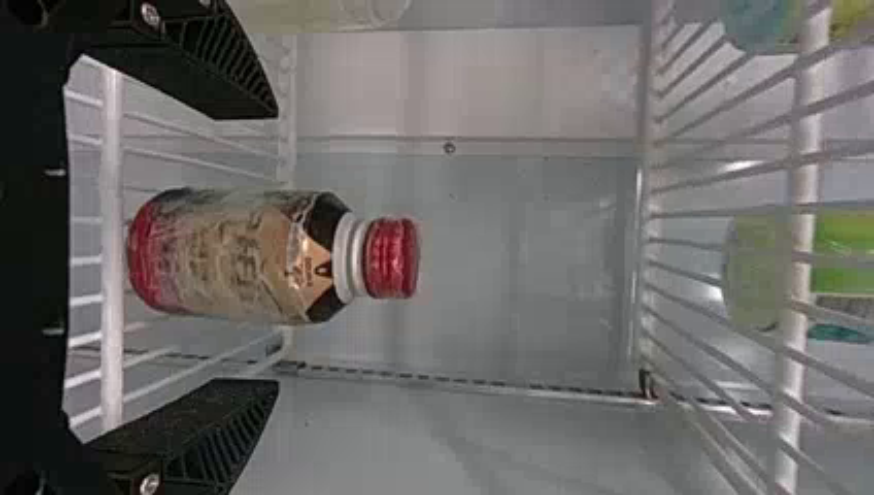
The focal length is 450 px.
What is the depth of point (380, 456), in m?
0.233
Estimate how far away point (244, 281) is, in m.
0.191
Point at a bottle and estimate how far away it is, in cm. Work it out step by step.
Location: (244, 256)
Edges: (128, 253), (416, 261)
Span in the image = √((416 - 128)² + (261 - 253)²) = 288 px
True span ≈ 13.1 cm
Distance from the camera = focal length · true span / span in the image = 450 · 13.1 / 288 = 20.5 cm
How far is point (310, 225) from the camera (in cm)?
19.2
